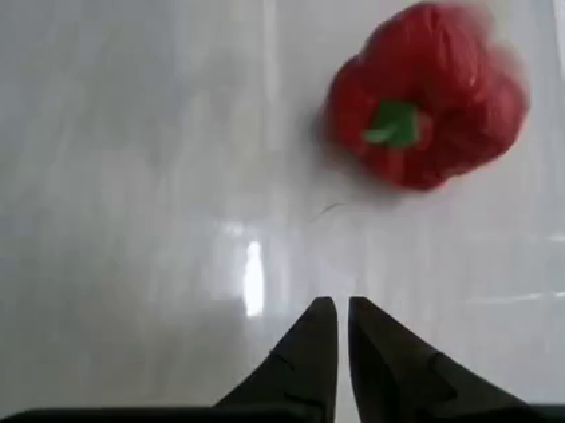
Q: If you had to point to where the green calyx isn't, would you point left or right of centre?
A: left
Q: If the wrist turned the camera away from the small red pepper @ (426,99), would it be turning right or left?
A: left
